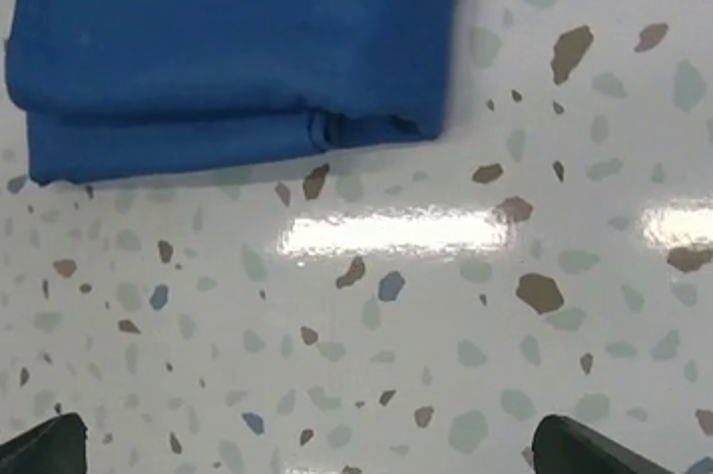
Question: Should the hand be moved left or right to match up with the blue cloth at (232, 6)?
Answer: Left.

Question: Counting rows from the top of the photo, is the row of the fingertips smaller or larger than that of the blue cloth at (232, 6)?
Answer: Larger.

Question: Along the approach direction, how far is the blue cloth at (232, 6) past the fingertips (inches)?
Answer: Around 10.5 in.

